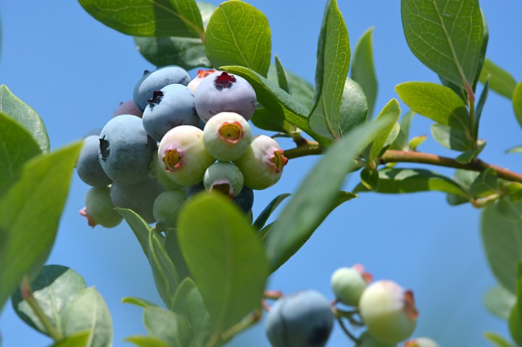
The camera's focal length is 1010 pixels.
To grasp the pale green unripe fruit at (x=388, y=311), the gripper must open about 12mm.
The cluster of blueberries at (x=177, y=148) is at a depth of 230mm.
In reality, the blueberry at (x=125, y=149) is 14mm wide.
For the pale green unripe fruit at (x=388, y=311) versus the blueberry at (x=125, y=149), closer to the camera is the pale green unripe fruit.
